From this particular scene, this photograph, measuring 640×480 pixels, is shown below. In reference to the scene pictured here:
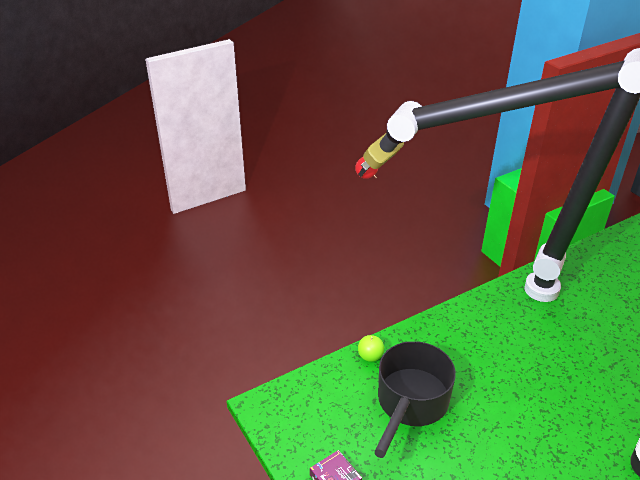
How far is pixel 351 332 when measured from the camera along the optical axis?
9.339 ft

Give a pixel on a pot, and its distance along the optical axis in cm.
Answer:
(415,381), 163.5 cm

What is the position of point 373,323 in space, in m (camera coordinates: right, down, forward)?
(0.223, 0.347, 2.886)

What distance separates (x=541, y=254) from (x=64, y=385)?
72.10 inches

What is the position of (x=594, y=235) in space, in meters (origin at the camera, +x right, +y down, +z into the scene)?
(0.819, -0.013, 2.069)

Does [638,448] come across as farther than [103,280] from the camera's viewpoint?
No

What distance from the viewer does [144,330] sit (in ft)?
9.371

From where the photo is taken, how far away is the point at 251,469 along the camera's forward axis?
2.355 m

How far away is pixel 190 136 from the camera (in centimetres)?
327.3

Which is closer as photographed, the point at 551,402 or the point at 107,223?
the point at 551,402

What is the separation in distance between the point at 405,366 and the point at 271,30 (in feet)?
13.547

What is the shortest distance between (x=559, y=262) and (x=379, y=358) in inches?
20.95

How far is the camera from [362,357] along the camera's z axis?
167.0 cm

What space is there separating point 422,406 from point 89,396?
156.0 cm

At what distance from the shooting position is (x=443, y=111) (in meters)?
1.580

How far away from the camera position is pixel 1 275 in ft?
10.235

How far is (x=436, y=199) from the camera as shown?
3.571 m

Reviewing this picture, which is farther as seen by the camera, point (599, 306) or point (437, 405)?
point (599, 306)
